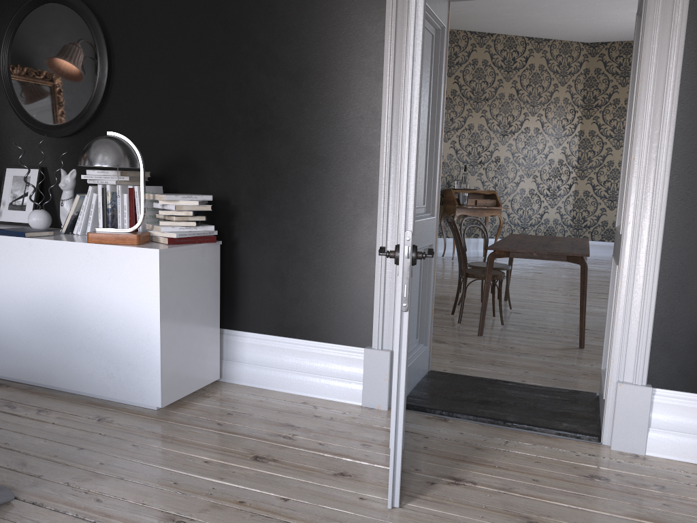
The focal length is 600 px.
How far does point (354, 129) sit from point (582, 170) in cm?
912

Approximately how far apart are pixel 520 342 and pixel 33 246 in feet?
11.9

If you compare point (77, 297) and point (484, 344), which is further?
point (484, 344)

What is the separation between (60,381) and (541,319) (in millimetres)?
4273

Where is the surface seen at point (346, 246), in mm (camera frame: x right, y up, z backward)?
(-13, 150, -3386)

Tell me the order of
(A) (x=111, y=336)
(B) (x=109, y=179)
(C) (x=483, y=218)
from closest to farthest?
(A) (x=111, y=336) → (B) (x=109, y=179) → (C) (x=483, y=218)

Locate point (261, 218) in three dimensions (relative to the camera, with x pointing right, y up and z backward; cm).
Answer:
(-51, 33, -356)

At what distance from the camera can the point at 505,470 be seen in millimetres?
2696

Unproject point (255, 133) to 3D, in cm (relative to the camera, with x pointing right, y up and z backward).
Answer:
(-54, 81, -350)

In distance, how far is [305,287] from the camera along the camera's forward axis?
3510 millimetres

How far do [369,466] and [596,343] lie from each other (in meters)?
3.05

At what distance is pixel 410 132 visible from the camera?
7.02 feet

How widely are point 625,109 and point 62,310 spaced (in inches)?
411

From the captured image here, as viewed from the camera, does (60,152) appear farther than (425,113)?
Yes

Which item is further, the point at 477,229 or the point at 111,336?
the point at 477,229

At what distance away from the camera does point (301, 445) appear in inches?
113

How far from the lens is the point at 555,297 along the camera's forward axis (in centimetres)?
707

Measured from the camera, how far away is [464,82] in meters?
10.5

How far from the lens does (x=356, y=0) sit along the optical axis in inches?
125

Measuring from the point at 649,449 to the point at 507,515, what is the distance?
1.01m

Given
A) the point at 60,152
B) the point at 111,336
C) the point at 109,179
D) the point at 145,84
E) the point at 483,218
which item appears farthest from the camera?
the point at 483,218

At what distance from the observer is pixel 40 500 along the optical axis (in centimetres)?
232

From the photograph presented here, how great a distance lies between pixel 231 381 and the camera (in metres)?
3.73
